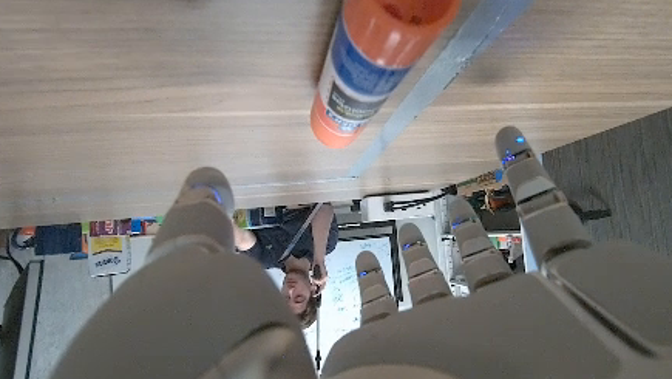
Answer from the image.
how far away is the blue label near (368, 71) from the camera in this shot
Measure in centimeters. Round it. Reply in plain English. The blue label near (368, 71) is at a depth of 11 centimeters.
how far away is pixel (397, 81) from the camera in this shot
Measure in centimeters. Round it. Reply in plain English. Pixel (397, 81) is at a depth of 11 centimeters.
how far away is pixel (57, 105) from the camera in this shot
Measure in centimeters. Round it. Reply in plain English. Pixel (57, 105) is at a depth of 17 centimeters.
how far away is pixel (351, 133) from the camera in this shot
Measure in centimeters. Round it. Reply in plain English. Pixel (351, 133) is at a depth of 16 centimeters.
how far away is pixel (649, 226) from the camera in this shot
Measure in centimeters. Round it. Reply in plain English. Pixel (649, 226) is at a depth of 106 centimeters.
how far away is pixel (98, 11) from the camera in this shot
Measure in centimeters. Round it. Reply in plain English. Pixel (98, 11) is at a depth of 11 centimeters.
